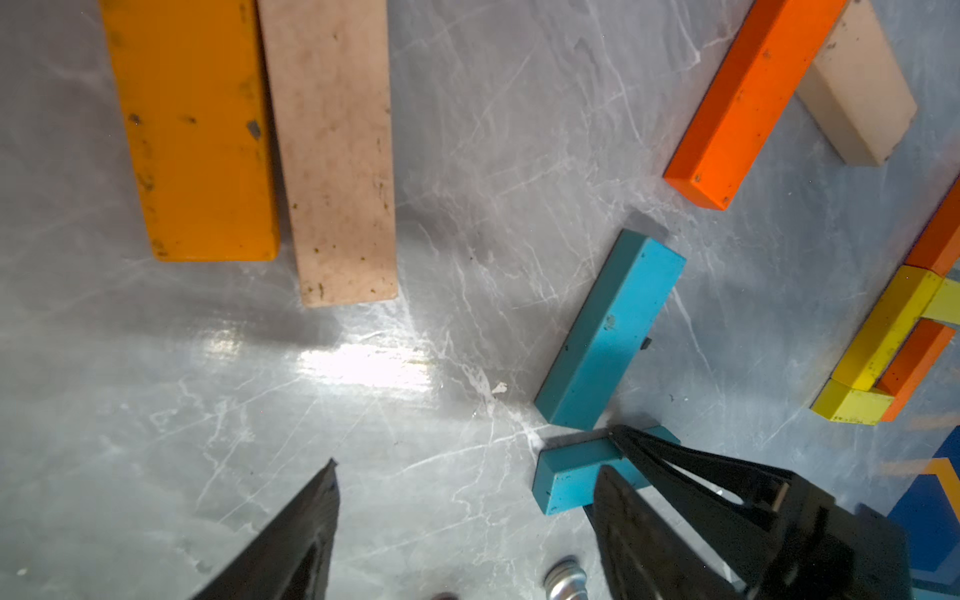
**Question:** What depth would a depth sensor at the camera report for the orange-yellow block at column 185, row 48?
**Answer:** Seen from the camera, the orange-yellow block at column 185, row 48 lies at a depth of 7.5 centimetres.

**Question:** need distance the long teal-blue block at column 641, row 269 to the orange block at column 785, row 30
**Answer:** In the real scene, the long teal-blue block at column 641, row 269 and the orange block at column 785, row 30 are separated by 9.6 centimetres, point to point.

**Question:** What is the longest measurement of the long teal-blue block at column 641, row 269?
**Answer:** A ruler laid along the long teal-blue block at column 641, row 269 would read about 8.8 centimetres.

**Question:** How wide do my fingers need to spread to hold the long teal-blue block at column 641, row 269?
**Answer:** The long teal-blue block at column 641, row 269 has a width of 3.3 centimetres.

